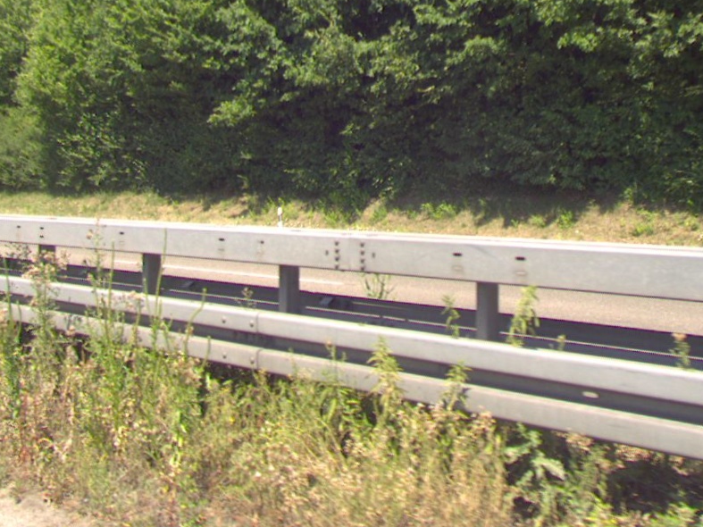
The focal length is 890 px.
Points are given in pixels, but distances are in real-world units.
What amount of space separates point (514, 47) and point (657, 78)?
462cm

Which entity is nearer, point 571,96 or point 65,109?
point 571,96

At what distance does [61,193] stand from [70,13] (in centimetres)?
949

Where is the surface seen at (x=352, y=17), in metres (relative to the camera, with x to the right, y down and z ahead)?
(0.03, -8.55, 31.19)

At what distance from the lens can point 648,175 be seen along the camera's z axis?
2673 cm

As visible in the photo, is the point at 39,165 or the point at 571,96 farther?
the point at 39,165

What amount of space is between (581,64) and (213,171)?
57.8 feet

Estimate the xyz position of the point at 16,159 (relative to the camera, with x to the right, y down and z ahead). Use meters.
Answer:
(-18.68, -5.58, 48.88)

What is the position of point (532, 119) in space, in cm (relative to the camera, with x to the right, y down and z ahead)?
(567, -439, 2779)

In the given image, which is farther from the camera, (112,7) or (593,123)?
(112,7)

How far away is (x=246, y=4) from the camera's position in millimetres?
33525

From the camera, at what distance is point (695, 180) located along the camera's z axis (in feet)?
82.8

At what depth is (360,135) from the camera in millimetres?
32824

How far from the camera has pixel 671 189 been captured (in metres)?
26.0

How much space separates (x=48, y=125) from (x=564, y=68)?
28.7 metres

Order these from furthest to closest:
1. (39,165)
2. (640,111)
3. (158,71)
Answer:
1. (39,165)
2. (158,71)
3. (640,111)

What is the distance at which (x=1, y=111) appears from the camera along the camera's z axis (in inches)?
2089

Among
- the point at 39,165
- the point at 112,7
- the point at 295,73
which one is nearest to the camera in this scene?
the point at 295,73

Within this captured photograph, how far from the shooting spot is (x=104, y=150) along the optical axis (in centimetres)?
4303

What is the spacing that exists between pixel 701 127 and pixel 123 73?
25456 millimetres

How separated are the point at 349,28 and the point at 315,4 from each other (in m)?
2.68

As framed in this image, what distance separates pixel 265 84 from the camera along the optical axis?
32586 mm

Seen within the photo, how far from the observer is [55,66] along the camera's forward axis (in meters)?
44.6
